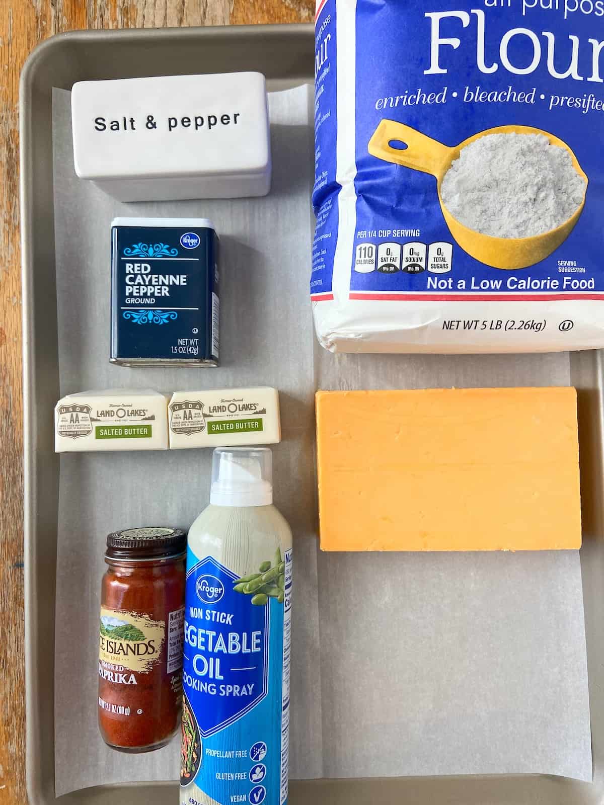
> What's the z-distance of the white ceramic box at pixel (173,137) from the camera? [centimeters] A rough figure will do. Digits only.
37
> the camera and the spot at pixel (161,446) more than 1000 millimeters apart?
no
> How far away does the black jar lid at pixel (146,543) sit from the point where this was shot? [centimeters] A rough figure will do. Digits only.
36
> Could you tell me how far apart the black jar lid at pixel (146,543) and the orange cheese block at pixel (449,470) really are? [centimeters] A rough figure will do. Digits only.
16
